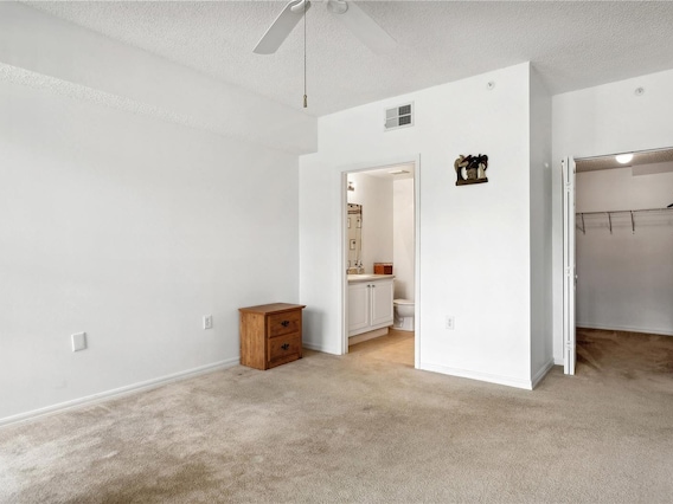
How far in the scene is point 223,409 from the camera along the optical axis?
317 centimetres

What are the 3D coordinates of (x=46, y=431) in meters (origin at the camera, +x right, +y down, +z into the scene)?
(-1.87, 1.16, 2.83)

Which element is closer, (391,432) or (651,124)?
(391,432)

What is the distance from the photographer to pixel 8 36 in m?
2.66

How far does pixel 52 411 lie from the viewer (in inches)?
122

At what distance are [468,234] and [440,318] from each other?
833mm

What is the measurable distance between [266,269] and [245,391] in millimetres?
1513

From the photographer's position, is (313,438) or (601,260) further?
(601,260)

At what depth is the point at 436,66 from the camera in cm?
361

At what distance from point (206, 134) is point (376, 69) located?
1693 millimetres

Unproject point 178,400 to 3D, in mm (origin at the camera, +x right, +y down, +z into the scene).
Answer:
(-1225, 1153, 3376)

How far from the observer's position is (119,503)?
203cm

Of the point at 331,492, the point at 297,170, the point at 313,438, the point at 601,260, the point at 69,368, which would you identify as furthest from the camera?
the point at 601,260

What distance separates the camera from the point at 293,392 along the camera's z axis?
3.54m

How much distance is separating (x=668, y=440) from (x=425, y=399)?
4.97 feet

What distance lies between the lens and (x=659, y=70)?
3.69 meters

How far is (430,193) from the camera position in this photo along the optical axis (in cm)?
411

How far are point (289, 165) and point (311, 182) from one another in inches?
12.6

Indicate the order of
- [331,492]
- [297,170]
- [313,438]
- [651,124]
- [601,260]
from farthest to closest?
[601,260] → [297,170] → [651,124] → [313,438] → [331,492]

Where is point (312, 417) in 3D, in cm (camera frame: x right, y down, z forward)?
(-17, 115, 301)

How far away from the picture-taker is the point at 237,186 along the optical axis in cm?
443

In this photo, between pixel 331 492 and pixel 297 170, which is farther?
pixel 297 170

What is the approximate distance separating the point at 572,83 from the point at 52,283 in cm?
466
